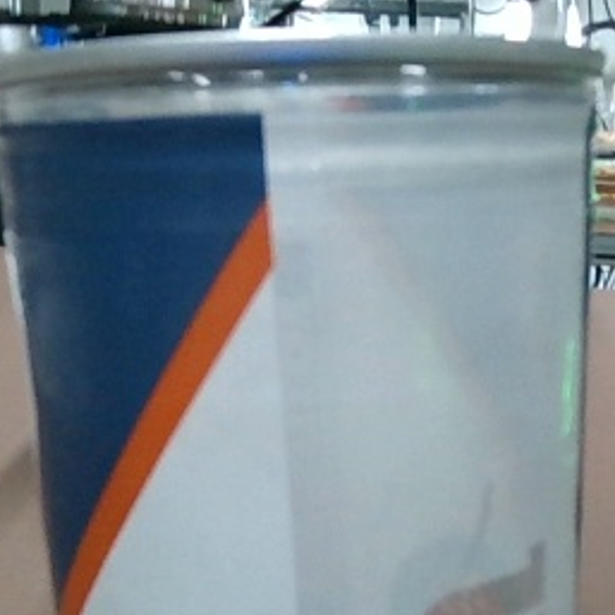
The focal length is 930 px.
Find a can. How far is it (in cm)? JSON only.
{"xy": [297, 252], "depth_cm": 8.4}
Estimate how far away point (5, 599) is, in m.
0.39
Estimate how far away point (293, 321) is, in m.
0.09
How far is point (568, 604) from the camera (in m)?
0.11
